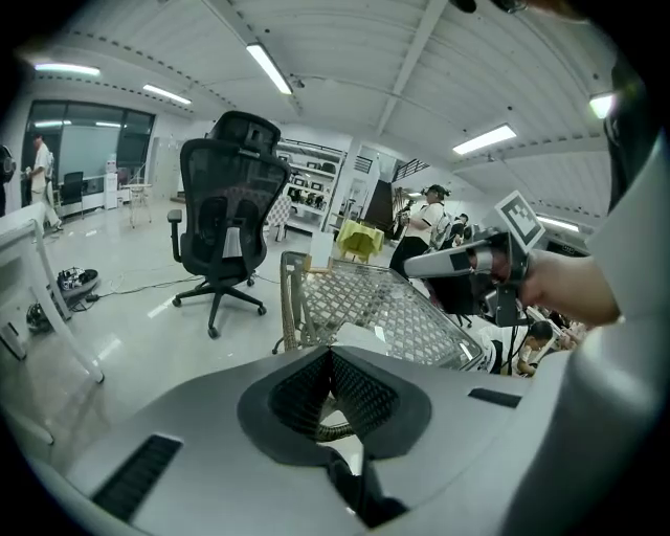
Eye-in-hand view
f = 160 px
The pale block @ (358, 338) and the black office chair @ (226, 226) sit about 29.6 inches from each other.
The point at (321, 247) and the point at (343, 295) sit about 7.5 inches from each other.
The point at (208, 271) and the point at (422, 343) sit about 37.8 inches from each other.
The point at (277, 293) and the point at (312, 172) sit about 114.1 inches from each other.
